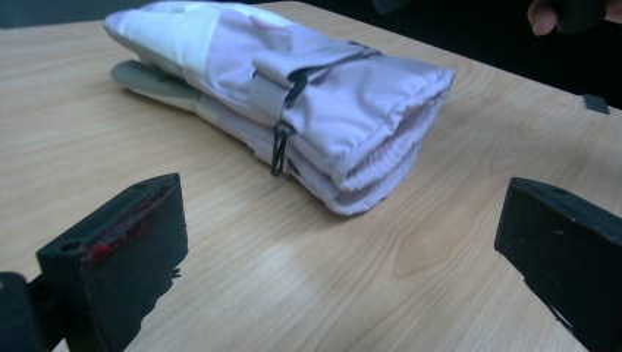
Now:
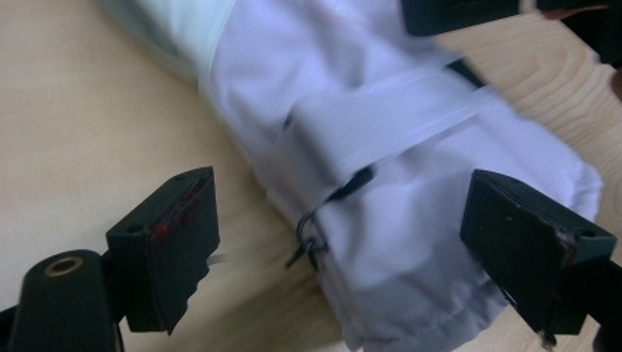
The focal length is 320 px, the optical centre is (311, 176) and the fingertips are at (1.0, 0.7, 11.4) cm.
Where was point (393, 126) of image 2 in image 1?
[315, 57]
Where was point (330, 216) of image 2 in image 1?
[290, 113]
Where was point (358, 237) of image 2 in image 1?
[308, 113]
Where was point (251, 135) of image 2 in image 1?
[237, 102]
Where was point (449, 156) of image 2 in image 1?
[352, 73]
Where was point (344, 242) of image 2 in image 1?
[301, 121]
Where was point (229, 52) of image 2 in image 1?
[214, 58]
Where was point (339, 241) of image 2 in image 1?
[298, 121]
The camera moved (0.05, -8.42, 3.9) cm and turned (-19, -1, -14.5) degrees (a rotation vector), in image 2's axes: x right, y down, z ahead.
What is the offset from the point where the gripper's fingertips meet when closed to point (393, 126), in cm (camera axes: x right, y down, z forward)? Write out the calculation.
Match in image 1: (315, 57)
Lens distortion: small
Corrected for the turn = (315, 57) rotated by (19, 1, 14.5) degrees = (373, -79)
Parallax in y = -79 - 126 = -205 px
Pixels from centre = -79 - 176 = -255 px
Depth = (focal length · move down - pixels from centre · move ahead) / parallax = (320 · (-8.42) - (-255) · 3.9) / (-205) = (-2694.4 - (-994.5)) / (-205) = -1699.9 / (-205) = 8.3 cm
Right of the camera = (x - centre x) · depth / focal length = (393 - 311) · 8.3 / 320 = 2.1 cm
Down from the camera = (y - centre y) · depth / focal length = (126 - 176) · 8.3 / 320 = -1.3 cm
Offset = (right, down, depth) - fingertips = (2.1, -1.3, 8.3) - (1.0, 0.7, 11.4) = (1.1, -2.0, -3.1) cm
If I closed now, would that point be between the fingertips? no
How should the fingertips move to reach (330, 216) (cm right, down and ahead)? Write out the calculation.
Match in image 1: (290, 113)
Lens distortion: small
Corrected for the turn = (290, 113) rotated by (19, 1, 14.5) degrees = (326, -12)
Parallax in y = -12 - 216 = -228 px
Pixels from centre = -12 - 176 = -188 px
Depth = (focal length · move down - pixels from centre · move ahead) / parallax = (320 · (-8.42) - (-188) · 3.9) / (-228) = (-2694.4 - (-733.2)) / (-228) = -1961.2 / (-228) = 8.6 cm
Right of the camera = (x - centre x) · depth / focal length = (330 - 311) · 8.6 / 320 = 0.5 cm
Down from the camera = (y - centre y) · depth / focal length = (216 - 176) · 8.6 / 320 = 1.1 cm
Offset = (right, down, depth) - fingertips = (0.5, 1.1, 8.6) - (1.0, 0.7, 11.4) = (-0.5, 0.4, -2.8) cm
If I closed now, would that point be between the fingertips? maybe
